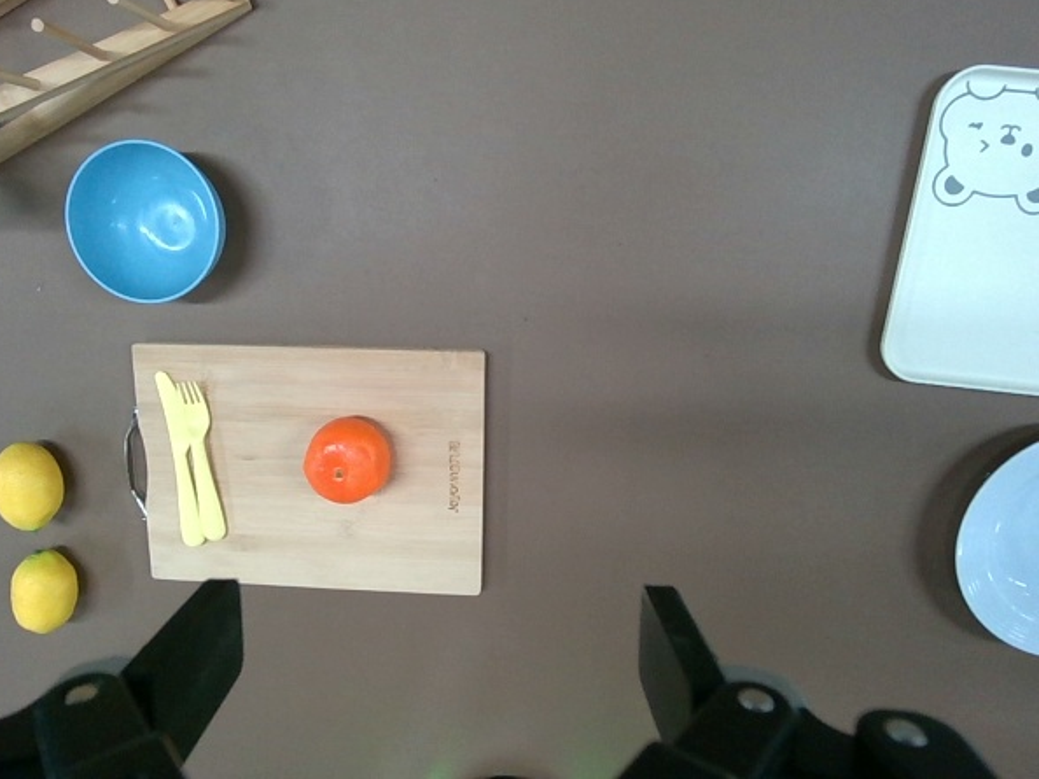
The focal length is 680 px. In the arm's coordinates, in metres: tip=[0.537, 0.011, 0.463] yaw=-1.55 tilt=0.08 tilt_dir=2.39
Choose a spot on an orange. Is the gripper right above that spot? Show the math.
Orange: pixel (348, 456)
Spot straight below the gripper: (503, 360)
Error right in the image ~ -0.130 m
Error up in the image ~ -0.073 m
Image right, in the arm's axes = (cos(yaw), sin(yaw)) = (cos(-1.55), sin(-1.55)) = (0.021, -1.000)
Image up, in the arm's axes = (-sin(yaw), cos(yaw)) = (1.000, 0.021)
Move = error right * image right + error up * image up = -0.130 * (0.021, -1.000) + (-0.073) * (1.000, 0.021) = (-0.076, 0.128) m
Target = tip + move = (0.537, 0.011) + (-0.076, 0.128) = (0.461, 0.139) m
Distance to move = sqrt((-0.076)**2 + 0.128**2) = 0.149 m
Lined up (within 0.02 m)? 0.149 >= 0.02, so no
